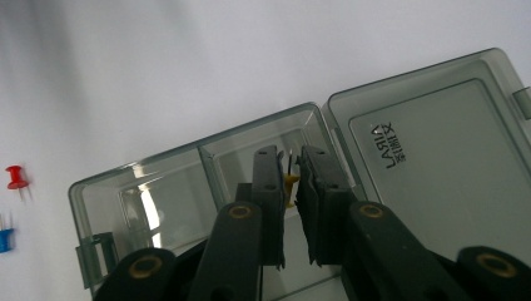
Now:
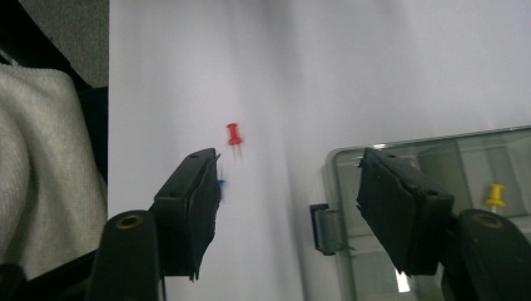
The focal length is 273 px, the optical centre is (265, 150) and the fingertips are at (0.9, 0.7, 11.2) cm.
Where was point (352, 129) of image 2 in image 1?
[141, 147]
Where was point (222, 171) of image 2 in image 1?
[11, 218]
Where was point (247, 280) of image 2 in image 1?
out of view
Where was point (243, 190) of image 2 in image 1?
[39, 232]
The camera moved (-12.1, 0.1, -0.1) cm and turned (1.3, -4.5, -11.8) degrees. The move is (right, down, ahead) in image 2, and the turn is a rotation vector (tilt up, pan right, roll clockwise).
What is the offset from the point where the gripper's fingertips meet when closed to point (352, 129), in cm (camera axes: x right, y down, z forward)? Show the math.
In image 1: (141, 147)
Lens distortion: small
Corrected for the turn = (141, 147) rotated by (-1.3, 4.5, 11.8) degrees = (168, 131)
Disparity in x = 168 - 352 = -184 px
Pixels from centre = 168 - 265 = -97 px
Depth = (focal length * move right - pixels from centre * move ahead) / disparity = (273 * (-12.1) - (-97) * (-0.1)) / (-184) = (-3303.3 - 9.7) / (-184) = -3313 / (-184) = 18.0 cm
Right of the camera = (x - centre x) * depth / focal length = (352 - 265) * 18.0 / 273 = 5.7 cm
Down from the camera = (y - centre y) * depth / focal length = (129 - 150) * 18.0 / 273 = -1.4 cm
From the fingertips = (right, down, depth) - fingertips = (5.7, -1.4, 18.0) - (0.9, 0.7, 11.2) = (4.8, -2.1, 6.8) cm
If I closed now, would that point be between the fingertips? no
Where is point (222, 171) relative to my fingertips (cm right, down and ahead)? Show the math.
In image 1: (11, 218)
Lens distortion: small
Corrected for the turn = (11, 218) rotated by (-1.3, 4.5, 11.8) degrees = (39, 172)
Disparity in x = 39 - 222 = -183 px
Pixels from centre = 39 - 265 = -226 px
Depth = (focal length * move right - pixels from centre * move ahead) / disparity = (273 * (-12.1) - (-226) * (-0.1)) / (-183) = (-3303.3 - 22.6) / (-183) = -3325.9 / (-183) = 18.2 cm
Right of the camera = (x - centre x) * depth / focal length = (222 - 265) * 18.2 / 273 = -2.9 cm
Down from the camera = (y - centre y) * depth / focal length = (171 - 150) * 18.2 / 273 = 1.4 cm
From the fingertips = (right, down, depth) - fingertips = (-2.9, 1.4, 18.2) - (0.9, 0.7, 11.2) = (-3.8, 0.7, 7.0) cm
If I closed now, would that point be between the fingertips? no
